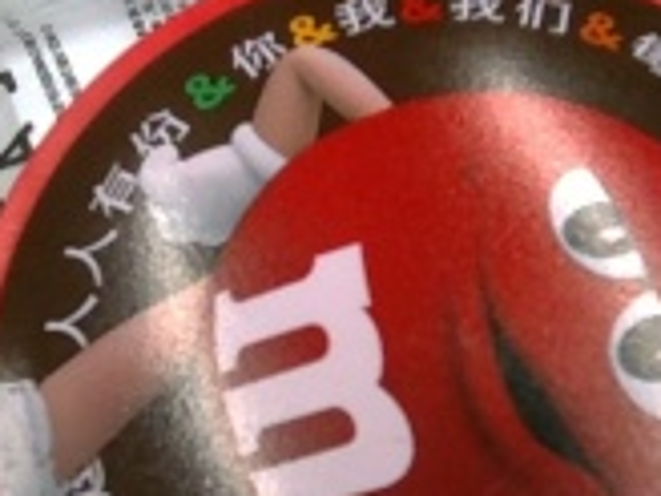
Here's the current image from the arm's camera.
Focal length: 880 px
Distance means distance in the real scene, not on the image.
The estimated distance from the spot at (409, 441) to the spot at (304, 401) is 0.01 m.
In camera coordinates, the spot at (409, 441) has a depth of 0.07 m.
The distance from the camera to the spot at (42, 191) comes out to 0.08 m.
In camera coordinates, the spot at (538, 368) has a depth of 0.07 m.
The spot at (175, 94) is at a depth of 0.08 m.
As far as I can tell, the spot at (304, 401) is 0.07 m from the camera.
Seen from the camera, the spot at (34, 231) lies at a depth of 0.07 m.
